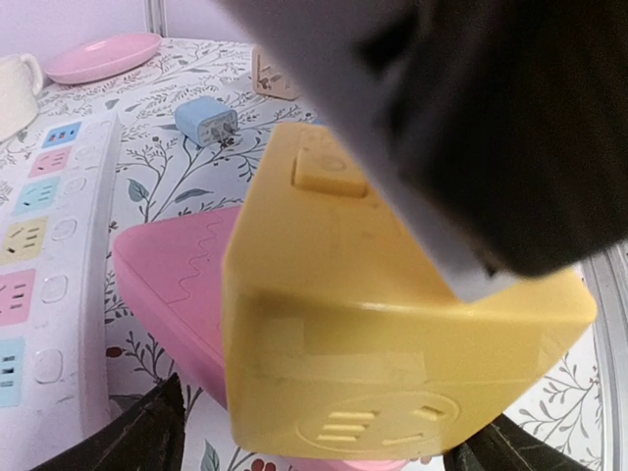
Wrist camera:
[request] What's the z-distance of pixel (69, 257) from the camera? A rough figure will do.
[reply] about 143 mm
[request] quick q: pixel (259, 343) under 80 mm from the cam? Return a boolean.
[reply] true
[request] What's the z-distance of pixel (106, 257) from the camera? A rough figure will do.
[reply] about 182 mm
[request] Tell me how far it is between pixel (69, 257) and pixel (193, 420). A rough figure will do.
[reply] about 104 mm
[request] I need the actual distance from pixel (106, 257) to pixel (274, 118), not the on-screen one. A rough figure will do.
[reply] about 205 mm
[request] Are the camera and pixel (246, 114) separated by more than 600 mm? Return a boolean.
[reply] false
